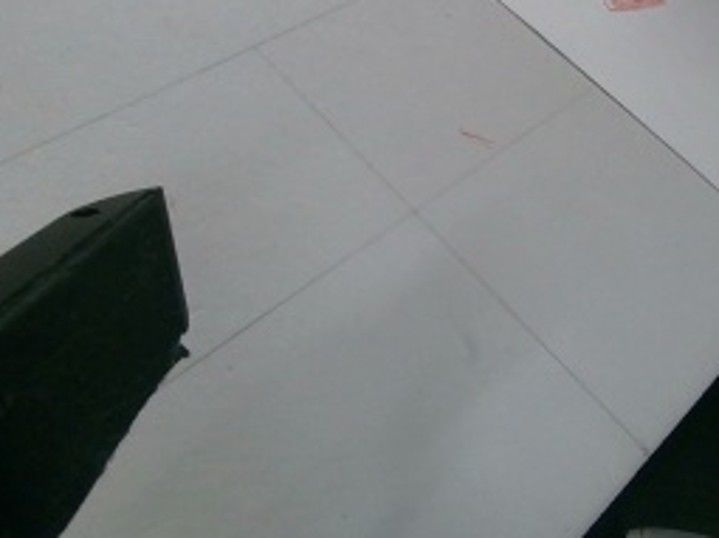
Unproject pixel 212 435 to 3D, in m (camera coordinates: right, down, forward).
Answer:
(-0.039, 0.045, 0.173)

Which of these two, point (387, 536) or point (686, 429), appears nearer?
point (387, 536)

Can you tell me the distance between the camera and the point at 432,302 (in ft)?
0.639

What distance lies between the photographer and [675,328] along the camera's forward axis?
0.639 feet

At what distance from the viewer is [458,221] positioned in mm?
209

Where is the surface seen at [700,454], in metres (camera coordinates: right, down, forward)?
(0.120, 0.066, 0.201)

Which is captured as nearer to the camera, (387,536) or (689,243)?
(387,536)

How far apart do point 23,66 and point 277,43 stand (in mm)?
87

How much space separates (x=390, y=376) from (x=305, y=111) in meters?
0.104

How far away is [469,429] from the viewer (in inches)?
6.96

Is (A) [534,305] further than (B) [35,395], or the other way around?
(A) [534,305]

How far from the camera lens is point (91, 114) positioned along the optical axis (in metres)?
0.220

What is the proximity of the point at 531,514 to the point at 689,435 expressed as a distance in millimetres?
76

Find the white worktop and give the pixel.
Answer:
(266, 142)

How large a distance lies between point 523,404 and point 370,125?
0.113 metres

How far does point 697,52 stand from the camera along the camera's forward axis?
0.843 feet

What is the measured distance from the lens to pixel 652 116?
0.237m

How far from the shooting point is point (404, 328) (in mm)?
191
